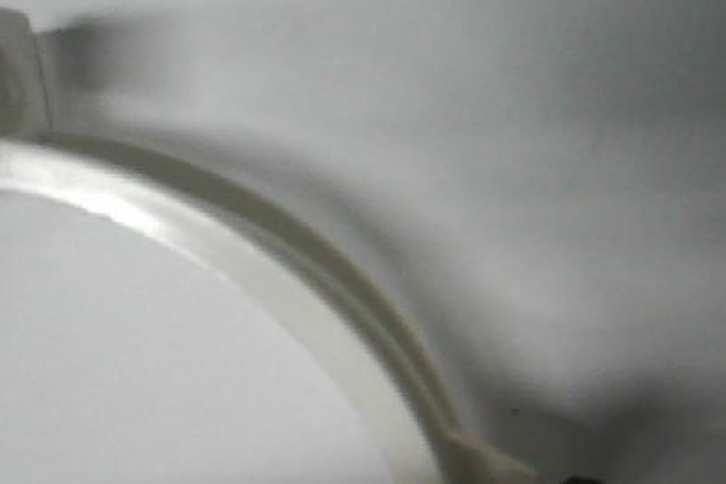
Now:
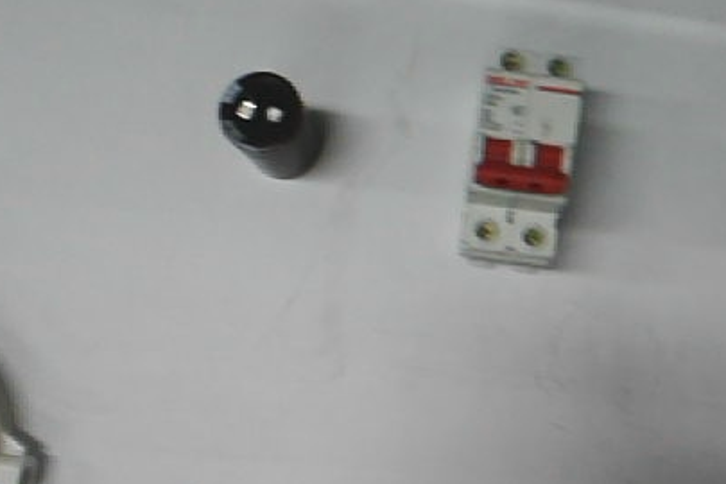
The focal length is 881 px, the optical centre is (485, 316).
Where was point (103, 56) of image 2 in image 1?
out of view
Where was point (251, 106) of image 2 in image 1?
out of view
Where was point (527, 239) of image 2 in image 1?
out of view
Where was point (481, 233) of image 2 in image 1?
out of view
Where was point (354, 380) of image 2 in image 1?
out of view
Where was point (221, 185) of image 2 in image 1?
out of view
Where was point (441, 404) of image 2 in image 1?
out of view
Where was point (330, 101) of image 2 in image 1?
out of view
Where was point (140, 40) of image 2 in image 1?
out of view
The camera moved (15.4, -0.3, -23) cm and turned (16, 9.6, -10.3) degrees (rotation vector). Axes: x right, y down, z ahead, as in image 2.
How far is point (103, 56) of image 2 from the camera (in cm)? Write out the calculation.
In image 1: out of view, so can't triangulate
Depth by eye ≈ 36.9 cm
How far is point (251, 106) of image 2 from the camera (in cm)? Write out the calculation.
In image 1: out of view, so can't triangulate
Depth by eye ≈ 32.0 cm
